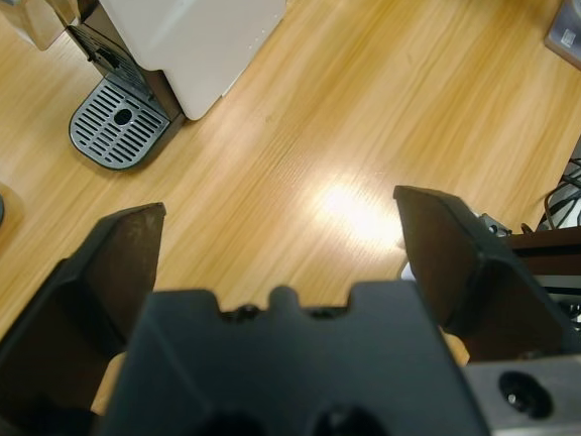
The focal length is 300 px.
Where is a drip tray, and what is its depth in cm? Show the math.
Position in the image: (114, 129)
Opposite edges: (81, 106), (149, 151)
Size in pixels = sqrt((149 - 81)^2 + (151 - 106)^2) = 82 px
Actual size ≈ 8.4 cm
Depth = focal length * actual size / size in pixels = 300 * 8.4 / 82 = 30.7 cm
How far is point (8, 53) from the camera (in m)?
0.33
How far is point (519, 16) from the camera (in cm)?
38.2
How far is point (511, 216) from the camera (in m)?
0.34
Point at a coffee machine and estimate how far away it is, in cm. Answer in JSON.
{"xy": [170, 33], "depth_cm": 21.3}
